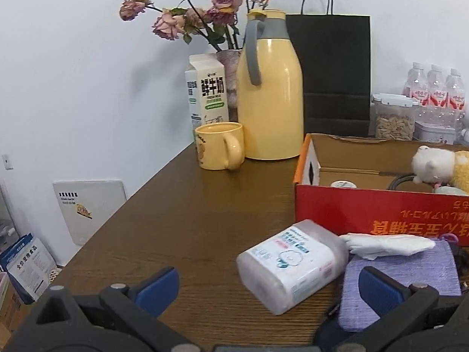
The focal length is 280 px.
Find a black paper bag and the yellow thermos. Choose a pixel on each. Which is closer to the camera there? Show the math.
Black paper bag: pixel (332, 72), depth ≈ 62.2 cm
Yellow thermos: pixel (270, 98), depth ≈ 52.8 cm
Compare the depths: 52.8 < 62.2
Answer: yellow thermos
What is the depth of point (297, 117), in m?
0.576
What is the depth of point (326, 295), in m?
0.250
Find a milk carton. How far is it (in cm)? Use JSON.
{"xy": [207, 92], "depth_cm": 60.9}
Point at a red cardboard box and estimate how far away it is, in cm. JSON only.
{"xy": [415, 219], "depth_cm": 28.5}
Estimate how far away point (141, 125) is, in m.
0.852
